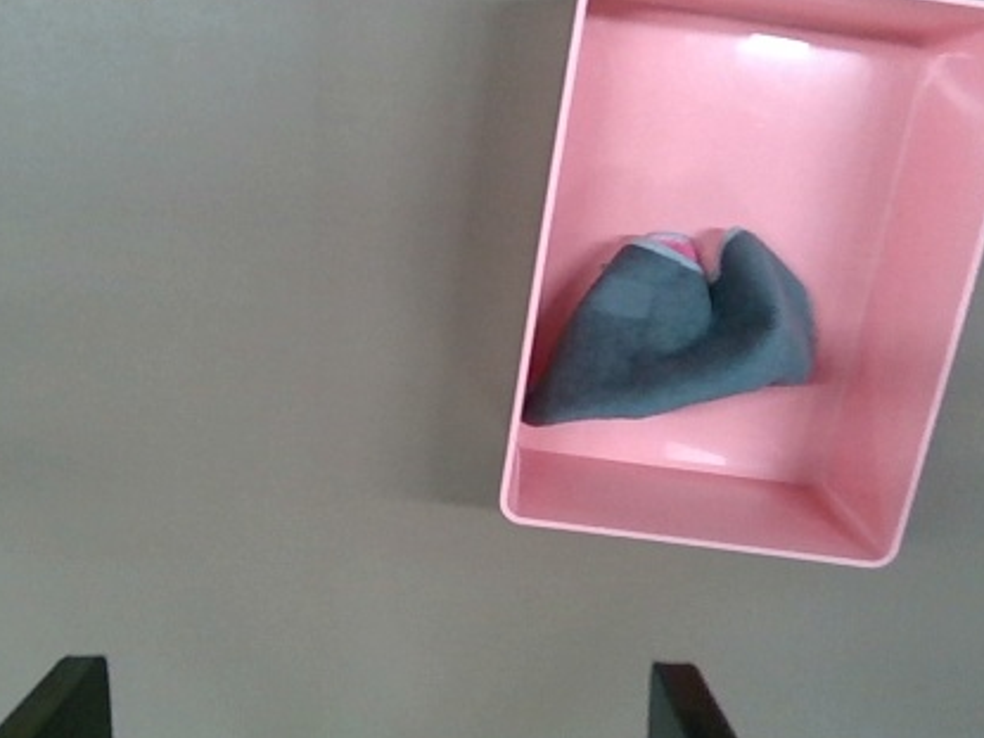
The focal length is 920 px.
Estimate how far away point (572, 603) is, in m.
0.665
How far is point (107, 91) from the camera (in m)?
0.579
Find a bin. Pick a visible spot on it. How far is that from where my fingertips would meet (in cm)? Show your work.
Where the fingertips would meet: at (389, 684), depth: about 16.4 cm
Bin: at (954, 300), depth: about 50.6 cm
Ahead = object depth - fingertip depth = 50.6 - 16.4 = 34.2 cm
Right of the fingertips: about 29.1 cm
Down from the fingertips: about -8.8 cm
Total distance = sqrt(ahead^2 + right^2 + down^2) = sqrt(34.2^2 + 29.1^2 + (-8.8)^2) = 45.8 cm
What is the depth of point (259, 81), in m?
0.576
